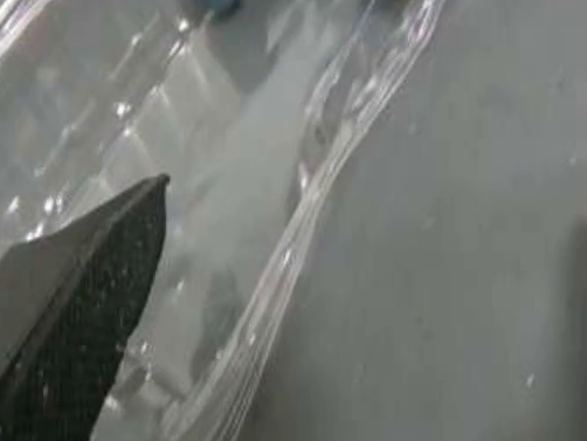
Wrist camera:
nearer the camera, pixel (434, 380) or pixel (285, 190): pixel (434, 380)
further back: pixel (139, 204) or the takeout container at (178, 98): takeout container at (178, 98)
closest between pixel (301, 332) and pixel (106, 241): pixel (106, 241)
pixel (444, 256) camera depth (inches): 5.4
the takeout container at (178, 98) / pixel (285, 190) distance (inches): 1.7
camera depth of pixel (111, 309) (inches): 4.0
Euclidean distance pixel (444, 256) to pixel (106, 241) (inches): 3.1
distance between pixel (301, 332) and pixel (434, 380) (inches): 1.3
